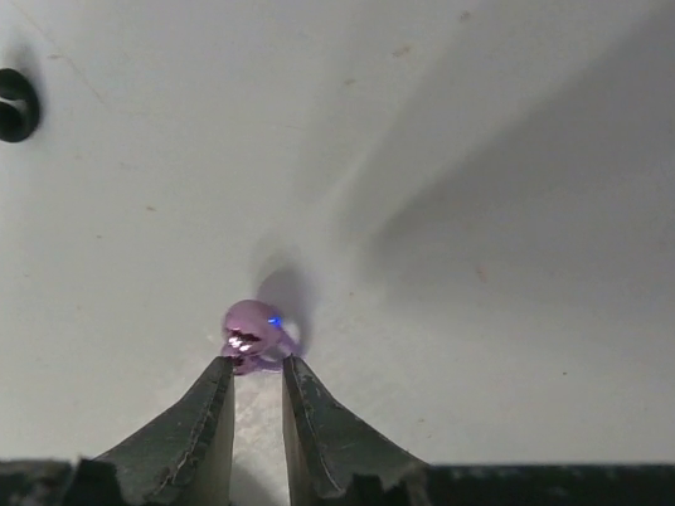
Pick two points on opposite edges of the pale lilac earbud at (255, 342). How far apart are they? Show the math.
Real size ≈ 2.5 cm
Edge pixels: (234, 305), (272, 370)
Size in pixels = √((272 - 234)² + (370 - 305)²) = 75 px
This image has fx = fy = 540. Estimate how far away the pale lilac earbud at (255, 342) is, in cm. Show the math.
Distance = focal length × real size / size in pixels = 540 × 2.5 / 75 = 18.0 cm
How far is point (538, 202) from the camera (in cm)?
12.2
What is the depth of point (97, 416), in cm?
25.8
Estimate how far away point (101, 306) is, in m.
0.23
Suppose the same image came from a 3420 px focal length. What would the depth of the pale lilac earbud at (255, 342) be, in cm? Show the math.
Distance = focal length × real size / size in pixels = 3420 × 2.5 / 75 = 114.0 cm
